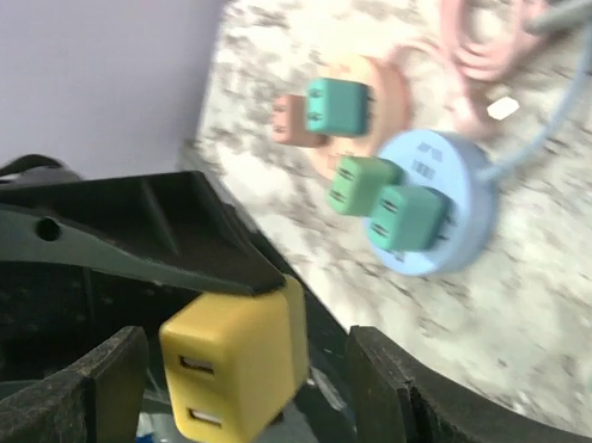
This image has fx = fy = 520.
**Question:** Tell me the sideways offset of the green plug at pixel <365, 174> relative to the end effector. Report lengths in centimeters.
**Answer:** 7.5 centimetres to the right

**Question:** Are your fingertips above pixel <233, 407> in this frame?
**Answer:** yes

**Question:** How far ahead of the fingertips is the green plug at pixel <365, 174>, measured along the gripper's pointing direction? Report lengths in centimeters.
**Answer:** 20.7 centimetres

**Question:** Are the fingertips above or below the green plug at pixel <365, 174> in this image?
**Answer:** below

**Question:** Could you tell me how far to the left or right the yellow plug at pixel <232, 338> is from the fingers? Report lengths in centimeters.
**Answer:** 0.4 centimetres to the left

